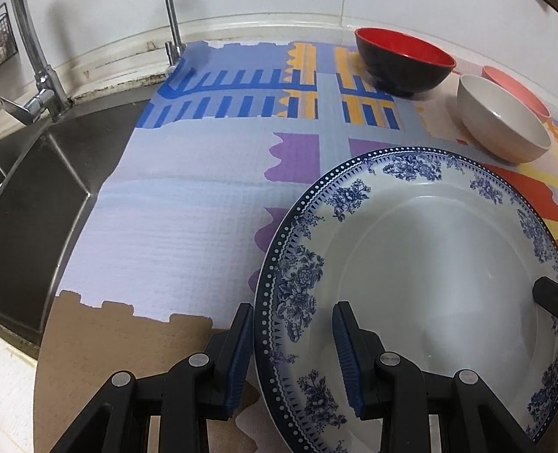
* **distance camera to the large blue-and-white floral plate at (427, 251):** 0.133 m
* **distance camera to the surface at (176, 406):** 0.054 m
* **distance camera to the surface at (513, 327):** 0.103 m
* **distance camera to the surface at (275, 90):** 0.256 m
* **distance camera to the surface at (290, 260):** 0.121 m
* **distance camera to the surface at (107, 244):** 0.161 m
